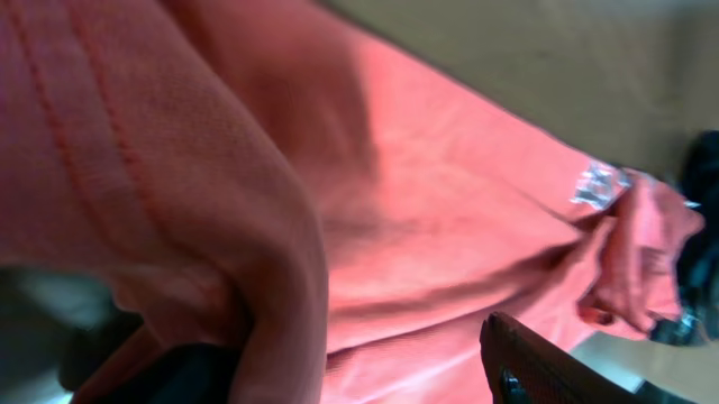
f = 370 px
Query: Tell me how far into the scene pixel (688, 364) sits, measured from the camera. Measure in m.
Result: 0.758 m
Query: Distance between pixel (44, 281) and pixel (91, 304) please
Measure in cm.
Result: 1.1 cm
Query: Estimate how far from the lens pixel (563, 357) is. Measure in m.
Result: 0.066 m
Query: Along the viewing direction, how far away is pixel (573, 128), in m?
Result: 0.260 m
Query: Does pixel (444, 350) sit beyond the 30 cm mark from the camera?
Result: no
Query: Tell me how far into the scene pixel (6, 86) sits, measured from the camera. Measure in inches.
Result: 2.5 in
